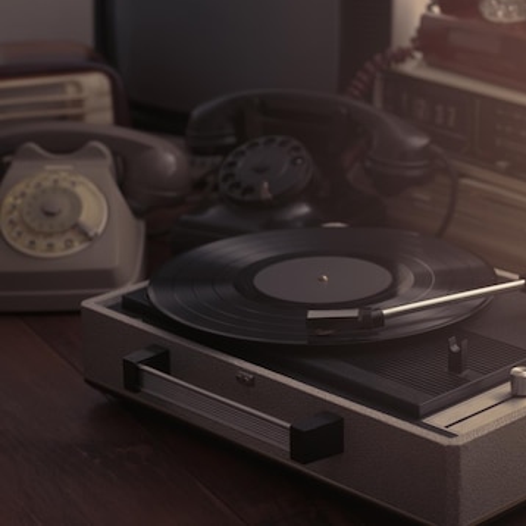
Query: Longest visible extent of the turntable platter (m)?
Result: 0.29
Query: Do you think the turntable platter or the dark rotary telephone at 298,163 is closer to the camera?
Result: turntable platter
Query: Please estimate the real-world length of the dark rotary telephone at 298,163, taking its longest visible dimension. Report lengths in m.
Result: 0.26
